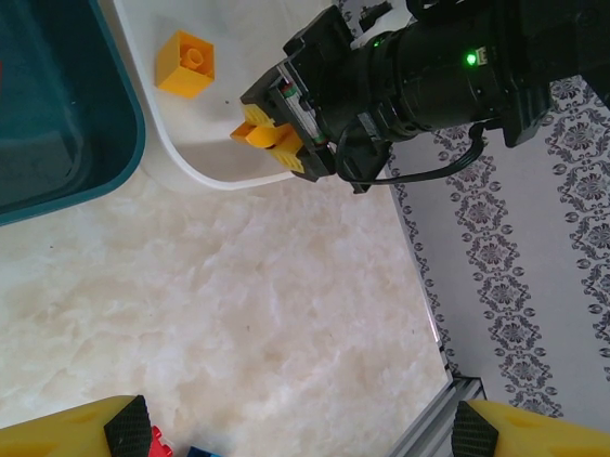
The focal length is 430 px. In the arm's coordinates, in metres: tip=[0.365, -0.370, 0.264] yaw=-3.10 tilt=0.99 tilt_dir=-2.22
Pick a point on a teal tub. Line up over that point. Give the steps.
Teal tub: at (62, 119)
Where the gripper would land: (28, 385)
Gap right in the picture ≈ -0.007 m (measured in the arm's xy plane; from this camera angle, the point appears right of the landing spot)
Gap up in the picture ≈ 0.179 m
Picture right, in the arm's axes = (cos(yaw), sin(yaw)) = (cos(-3.10), sin(-3.10)) = (-0.999, -0.042)
Picture up, in the arm's axes = (-sin(yaw), cos(yaw)) = (0.042, -0.999)
Move = gap right * picture right + gap up * picture up = -0.007 * (-0.999, -0.042) + 0.179 * (0.042, -0.999) = (0.015, -0.179) m
New position = tip + move = (0.365, -0.370) + (0.015, -0.179) = (0.380, -0.549) m
Length of the move = sqrt(0.015^2 + (-0.179)^2) = 0.180 m
Already lined up (within 0.02 m)? 0.180 >= 0.02, so no
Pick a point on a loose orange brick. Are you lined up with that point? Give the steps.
Loose orange brick: at (185, 63)
Where the gripper would land: (28, 385)
Gap right in the picture ≈ 0.062 m
Gap up in the picture ≈ 0.241 m
Picture right, in the arm's axes = (cos(yaw), sin(yaw)) = (cos(-3.10), sin(-3.10)) = (-0.999, -0.042)
Picture up, in the arm's axes = (-sin(yaw), cos(yaw)) = (0.042, -0.999)
Move = gap right * picture right + gap up * picture up = 0.062 * (-0.999, -0.042) + 0.241 * (0.042, -0.999) = (-0.052, -0.243) m
New position = tip + move = (0.365, -0.370) + (-0.052, -0.243) = (0.313, -0.613) m
Length of the move = sqrt((-0.052)^2 + (-0.243)^2) = 0.249 m
Lined up (within 0.02 m)? 0.249 >= 0.02, so no
